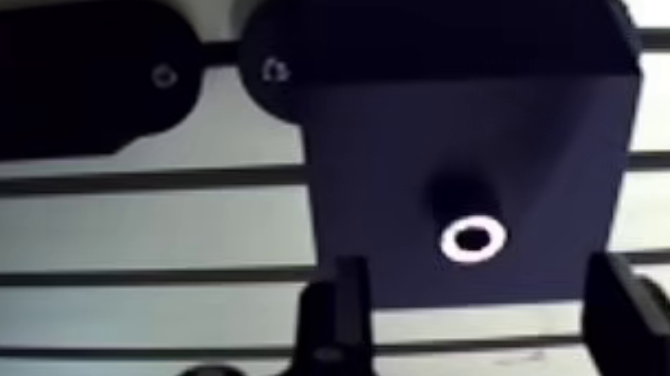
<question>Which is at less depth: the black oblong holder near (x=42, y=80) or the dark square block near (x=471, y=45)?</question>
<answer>the dark square block</answer>
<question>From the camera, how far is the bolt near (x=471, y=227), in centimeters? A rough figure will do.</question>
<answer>approx. 20 centimeters</answer>
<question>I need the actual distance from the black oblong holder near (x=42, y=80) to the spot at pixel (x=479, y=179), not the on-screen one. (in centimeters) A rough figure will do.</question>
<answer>approx. 13 centimeters</answer>
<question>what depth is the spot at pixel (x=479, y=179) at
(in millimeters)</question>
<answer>approx. 191 millimeters</answer>
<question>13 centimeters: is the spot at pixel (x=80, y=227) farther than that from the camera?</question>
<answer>yes</answer>
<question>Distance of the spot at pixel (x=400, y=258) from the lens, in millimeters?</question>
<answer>approx. 208 millimeters</answer>
